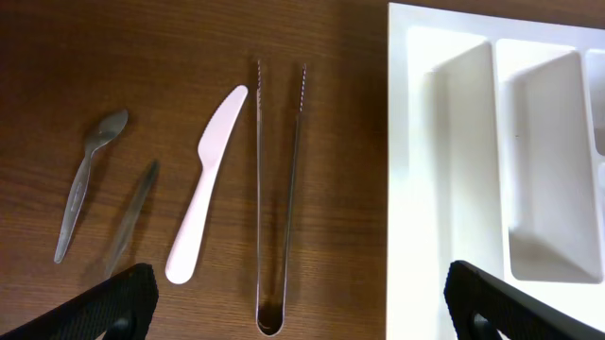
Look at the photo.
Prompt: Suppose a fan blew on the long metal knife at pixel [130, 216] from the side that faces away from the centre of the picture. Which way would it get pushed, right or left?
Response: Right.

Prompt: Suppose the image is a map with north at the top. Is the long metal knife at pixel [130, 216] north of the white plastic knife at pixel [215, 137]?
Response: No.

